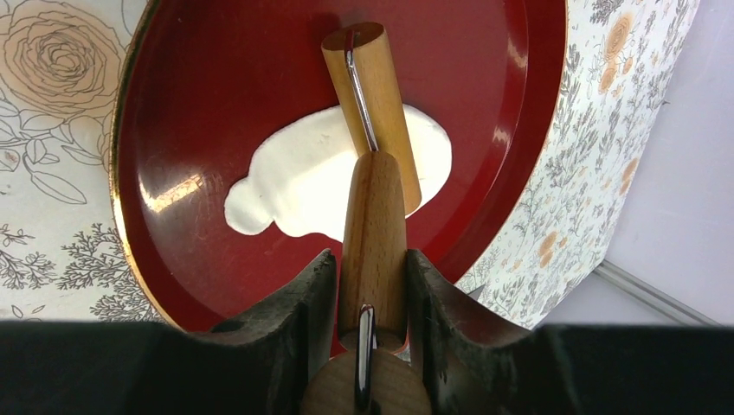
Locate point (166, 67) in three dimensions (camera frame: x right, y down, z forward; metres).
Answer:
(-0.080, -0.057, 0.146)

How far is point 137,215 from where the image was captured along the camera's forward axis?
6.26 inches

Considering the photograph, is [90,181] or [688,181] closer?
[90,181]

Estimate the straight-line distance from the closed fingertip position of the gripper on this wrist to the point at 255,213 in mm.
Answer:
81

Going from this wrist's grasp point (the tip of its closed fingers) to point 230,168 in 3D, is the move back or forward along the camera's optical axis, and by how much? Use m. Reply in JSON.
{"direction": "forward", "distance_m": 0.034}

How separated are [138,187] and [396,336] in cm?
12.7

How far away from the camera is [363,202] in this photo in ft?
0.483

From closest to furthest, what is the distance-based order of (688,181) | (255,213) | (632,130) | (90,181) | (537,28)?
1. (90,181)
2. (255,213)
3. (537,28)
4. (632,130)
5. (688,181)

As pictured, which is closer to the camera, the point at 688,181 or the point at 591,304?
the point at 688,181

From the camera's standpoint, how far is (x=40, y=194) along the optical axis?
0.144 meters

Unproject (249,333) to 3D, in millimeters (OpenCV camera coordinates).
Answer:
(-22, 22, 69)

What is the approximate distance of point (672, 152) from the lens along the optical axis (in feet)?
1.807

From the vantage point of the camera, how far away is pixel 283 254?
0.231 metres

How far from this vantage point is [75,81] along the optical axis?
5.28 inches

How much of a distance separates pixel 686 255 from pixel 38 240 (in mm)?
806

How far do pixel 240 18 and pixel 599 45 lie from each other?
334 mm

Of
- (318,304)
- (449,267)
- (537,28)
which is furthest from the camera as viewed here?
(449,267)

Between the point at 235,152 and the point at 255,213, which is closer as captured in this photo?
the point at 235,152

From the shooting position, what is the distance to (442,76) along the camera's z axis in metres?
0.238

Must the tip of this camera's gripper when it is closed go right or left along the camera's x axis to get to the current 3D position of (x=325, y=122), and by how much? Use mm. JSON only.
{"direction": "left", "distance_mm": 23}

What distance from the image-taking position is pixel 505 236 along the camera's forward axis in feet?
1.369

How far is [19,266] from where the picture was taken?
5.97 inches

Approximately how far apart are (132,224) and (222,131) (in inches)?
2.16

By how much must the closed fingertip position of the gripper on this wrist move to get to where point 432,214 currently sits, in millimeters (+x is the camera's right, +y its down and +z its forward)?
(51, -16, 159)

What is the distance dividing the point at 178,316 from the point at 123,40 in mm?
127

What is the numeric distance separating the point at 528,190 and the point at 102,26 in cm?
37.8

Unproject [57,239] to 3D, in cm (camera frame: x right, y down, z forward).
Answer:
(-13.1, 1.2, 15.5)
